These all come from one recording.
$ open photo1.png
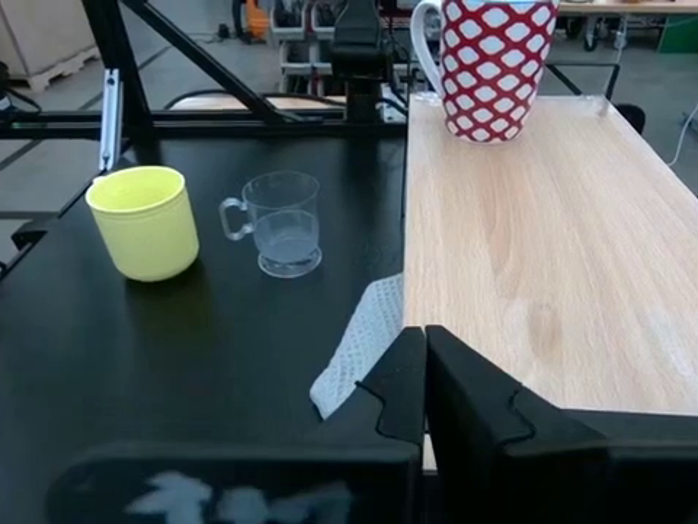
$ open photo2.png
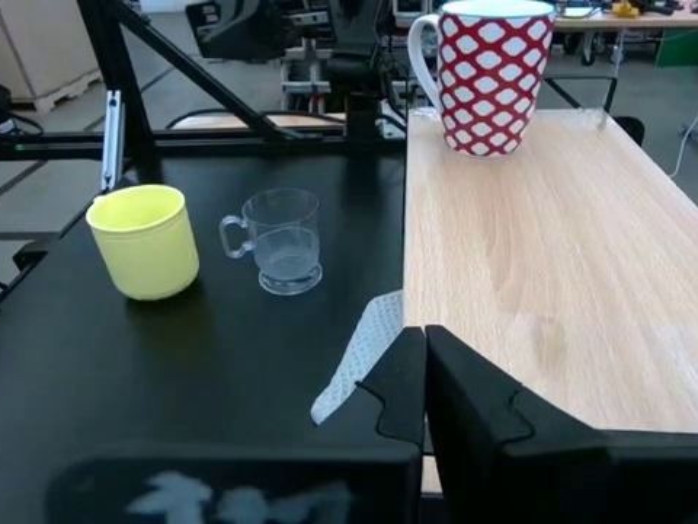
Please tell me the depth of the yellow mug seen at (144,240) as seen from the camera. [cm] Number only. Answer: 42.1
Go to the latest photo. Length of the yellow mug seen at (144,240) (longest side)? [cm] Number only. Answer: 11.6
